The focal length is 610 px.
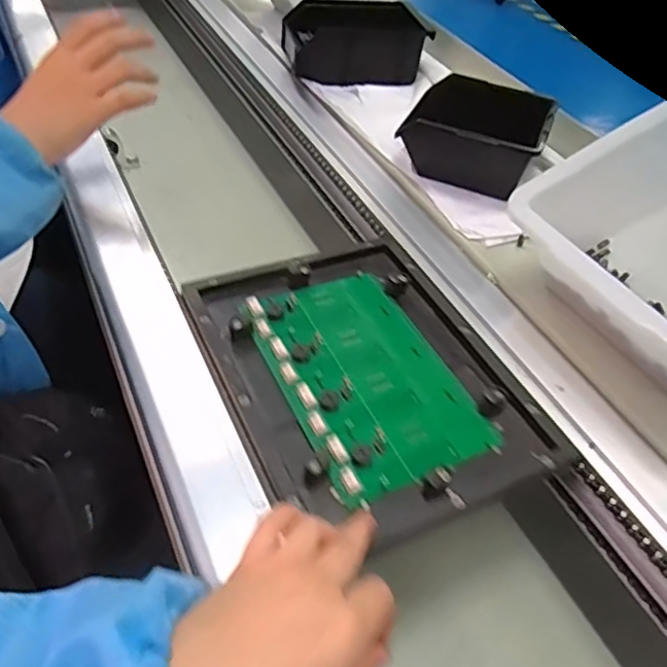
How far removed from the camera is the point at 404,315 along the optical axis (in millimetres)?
488

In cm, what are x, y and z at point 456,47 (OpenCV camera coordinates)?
(15.8, -36.7, 78.6)

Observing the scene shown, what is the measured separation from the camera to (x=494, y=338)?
1.551ft

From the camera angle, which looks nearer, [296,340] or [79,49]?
[296,340]

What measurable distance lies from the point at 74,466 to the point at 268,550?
345mm

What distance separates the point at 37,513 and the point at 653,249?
56.7 centimetres

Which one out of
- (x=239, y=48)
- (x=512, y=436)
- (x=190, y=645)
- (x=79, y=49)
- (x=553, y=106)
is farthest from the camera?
(x=239, y=48)

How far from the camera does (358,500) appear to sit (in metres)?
0.365

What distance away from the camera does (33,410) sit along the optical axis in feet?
2.176

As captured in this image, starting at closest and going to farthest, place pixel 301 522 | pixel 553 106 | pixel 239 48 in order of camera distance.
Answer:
pixel 301 522 < pixel 553 106 < pixel 239 48

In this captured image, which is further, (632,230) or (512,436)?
(632,230)

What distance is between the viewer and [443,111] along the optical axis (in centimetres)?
64.0

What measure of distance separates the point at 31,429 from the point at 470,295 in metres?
0.471

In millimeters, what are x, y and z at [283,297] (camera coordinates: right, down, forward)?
(-39, -28, 481)

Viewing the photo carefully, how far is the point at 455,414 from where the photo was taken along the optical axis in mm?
420

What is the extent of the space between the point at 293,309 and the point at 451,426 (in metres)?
0.151

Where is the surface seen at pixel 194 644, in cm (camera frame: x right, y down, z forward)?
(-5.6, 12.4, 24.4)

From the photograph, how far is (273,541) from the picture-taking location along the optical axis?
297 mm

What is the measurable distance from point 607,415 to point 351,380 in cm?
18.4

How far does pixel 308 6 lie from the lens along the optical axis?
75.3 cm

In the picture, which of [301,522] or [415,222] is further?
[415,222]

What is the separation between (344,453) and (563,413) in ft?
0.519

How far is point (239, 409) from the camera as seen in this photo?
15.70 inches
